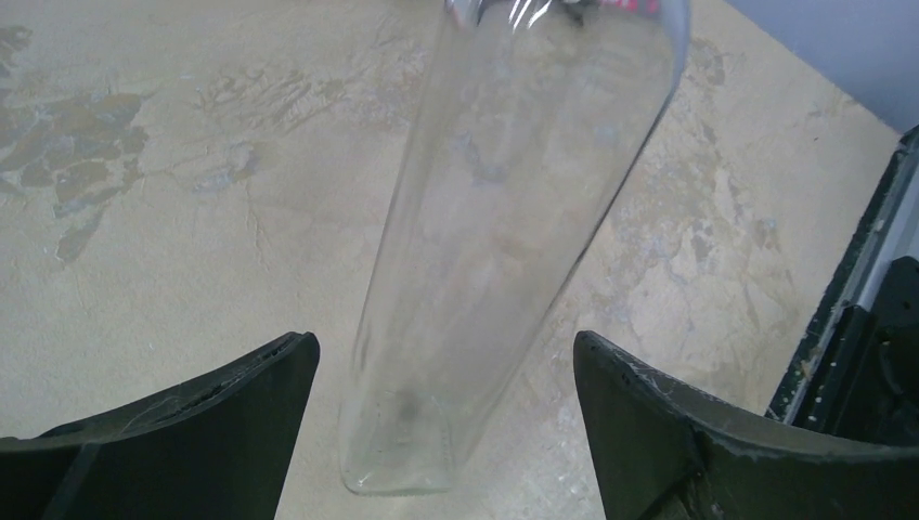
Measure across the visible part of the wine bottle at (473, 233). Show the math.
Physical size ≈ 13.2 cm
Endpoints: (389, 210), (579, 262)
Size in pixels = √((579 − 389)² + (262 − 210)²) = 197 px
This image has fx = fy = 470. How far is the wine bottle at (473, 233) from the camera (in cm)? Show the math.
Distance = focal length × physical size ÷ size in pixels = 470 × 13.2 ÷ 197 = 31.5 cm
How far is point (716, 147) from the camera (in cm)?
38.6
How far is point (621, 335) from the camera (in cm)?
30.2
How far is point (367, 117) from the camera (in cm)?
32.5
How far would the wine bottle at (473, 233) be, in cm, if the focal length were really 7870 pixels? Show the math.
Distance = focal length × physical size ÷ size in pixels = 7870 × 13.2 ÷ 197 = 527.3 cm
